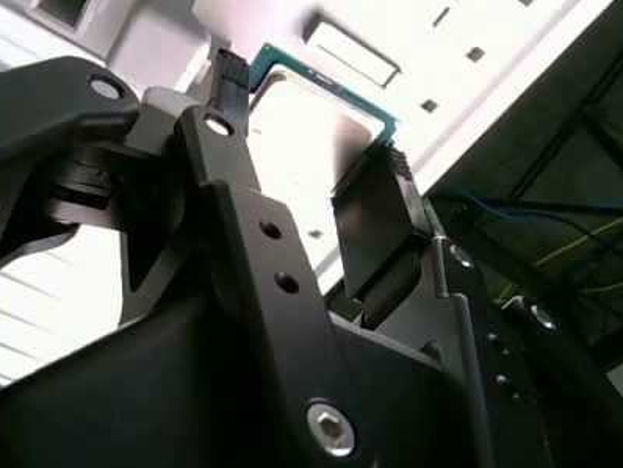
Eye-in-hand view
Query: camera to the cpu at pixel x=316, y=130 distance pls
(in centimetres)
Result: 15.1 centimetres
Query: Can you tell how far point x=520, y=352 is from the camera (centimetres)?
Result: 10.5 centimetres
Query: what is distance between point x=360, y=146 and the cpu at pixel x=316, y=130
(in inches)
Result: 0.5 inches
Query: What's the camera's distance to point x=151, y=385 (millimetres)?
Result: 68 millimetres
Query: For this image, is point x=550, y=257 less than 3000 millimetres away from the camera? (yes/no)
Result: yes
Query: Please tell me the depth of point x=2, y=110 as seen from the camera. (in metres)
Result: 0.086 metres
